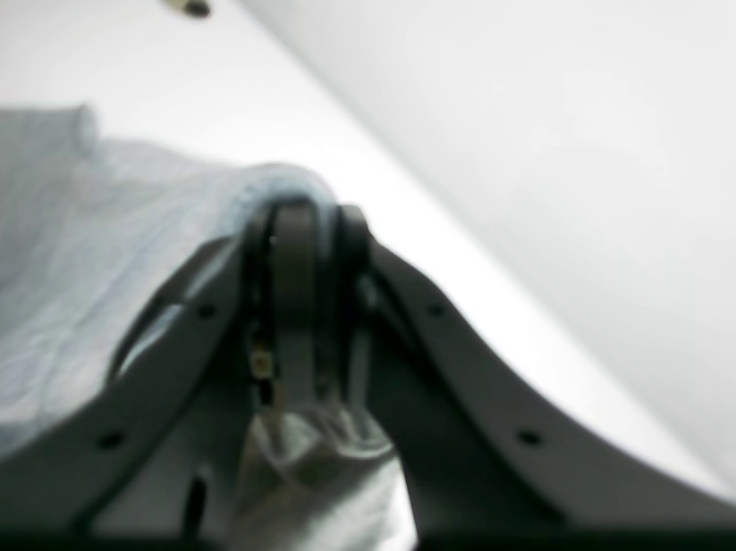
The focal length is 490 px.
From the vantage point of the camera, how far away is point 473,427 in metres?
0.064

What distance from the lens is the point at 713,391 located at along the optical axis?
60.6 cm

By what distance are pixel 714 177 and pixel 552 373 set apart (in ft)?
0.838

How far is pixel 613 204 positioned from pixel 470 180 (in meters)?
0.163

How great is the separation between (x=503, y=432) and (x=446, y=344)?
1.9 cm

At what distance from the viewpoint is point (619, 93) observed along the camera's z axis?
52.1 cm

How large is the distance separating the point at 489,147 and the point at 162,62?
1.299ft

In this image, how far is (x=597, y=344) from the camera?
0.647m

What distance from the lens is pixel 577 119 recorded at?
1.799 feet

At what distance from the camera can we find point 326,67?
2.211 feet

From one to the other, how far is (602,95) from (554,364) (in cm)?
29.9

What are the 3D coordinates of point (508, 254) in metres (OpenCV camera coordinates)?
(0.179, -0.027, 0.656)

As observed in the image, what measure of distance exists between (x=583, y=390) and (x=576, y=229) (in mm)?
188

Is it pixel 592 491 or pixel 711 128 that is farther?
pixel 711 128

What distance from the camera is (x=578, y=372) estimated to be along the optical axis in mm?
607

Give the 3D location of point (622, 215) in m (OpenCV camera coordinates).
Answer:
(0.279, -0.067, 0.569)

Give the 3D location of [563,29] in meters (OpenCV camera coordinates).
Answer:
(0.201, -0.256, 0.522)

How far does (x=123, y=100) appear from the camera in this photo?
18.65 inches

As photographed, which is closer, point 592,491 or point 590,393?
point 592,491

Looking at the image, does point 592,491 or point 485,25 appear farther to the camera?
point 485,25

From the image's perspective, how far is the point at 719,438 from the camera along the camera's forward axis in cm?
62.5
